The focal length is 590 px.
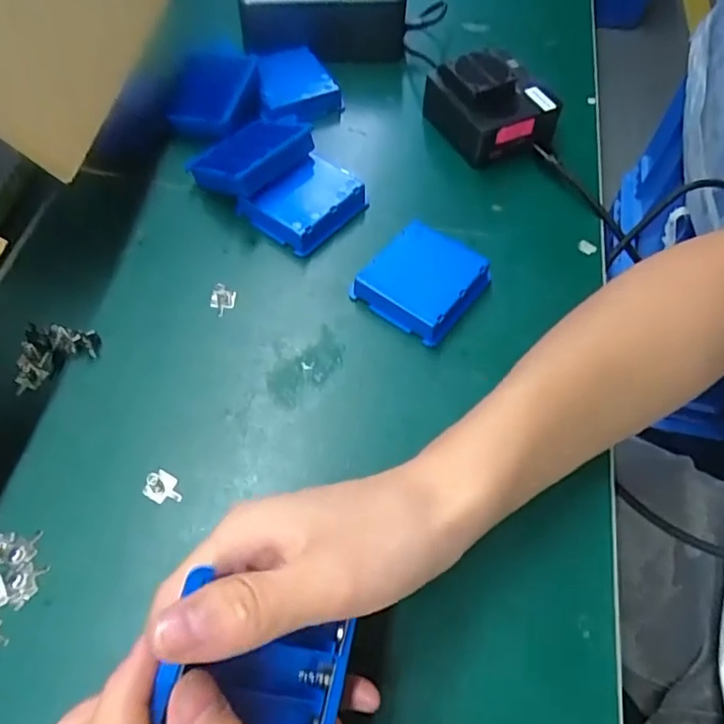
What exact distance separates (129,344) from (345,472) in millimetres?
150

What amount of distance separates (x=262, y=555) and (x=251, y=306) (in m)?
0.188

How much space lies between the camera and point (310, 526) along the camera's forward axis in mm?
211

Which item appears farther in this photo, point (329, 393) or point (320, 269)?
point (320, 269)

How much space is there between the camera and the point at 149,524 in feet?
0.956

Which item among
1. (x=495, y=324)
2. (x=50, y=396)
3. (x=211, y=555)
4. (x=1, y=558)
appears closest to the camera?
(x=211, y=555)

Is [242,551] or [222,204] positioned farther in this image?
[222,204]

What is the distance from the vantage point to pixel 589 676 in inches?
10.44

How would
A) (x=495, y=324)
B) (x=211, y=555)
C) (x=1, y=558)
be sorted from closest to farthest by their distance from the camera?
(x=211, y=555) < (x=1, y=558) < (x=495, y=324)

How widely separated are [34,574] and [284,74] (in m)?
0.383

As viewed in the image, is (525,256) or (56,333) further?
(525,256)

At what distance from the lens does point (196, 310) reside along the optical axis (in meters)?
0.361

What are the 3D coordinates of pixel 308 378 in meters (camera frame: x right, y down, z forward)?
(-0.031, 0.009, 0.337)

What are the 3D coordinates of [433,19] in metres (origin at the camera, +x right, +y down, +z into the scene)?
(0.062, -0.295, 0.508)

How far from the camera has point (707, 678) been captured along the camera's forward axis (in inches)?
15.85

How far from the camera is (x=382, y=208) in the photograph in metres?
0.412

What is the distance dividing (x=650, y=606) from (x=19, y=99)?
667 mm

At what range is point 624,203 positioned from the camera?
84.7cm

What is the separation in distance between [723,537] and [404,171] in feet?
1.092

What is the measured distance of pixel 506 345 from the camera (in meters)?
0.357

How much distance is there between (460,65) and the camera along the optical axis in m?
0.417

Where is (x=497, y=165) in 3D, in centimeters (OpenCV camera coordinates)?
(9.7, -14.1, 42.4)

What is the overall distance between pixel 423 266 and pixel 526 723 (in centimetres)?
24.4
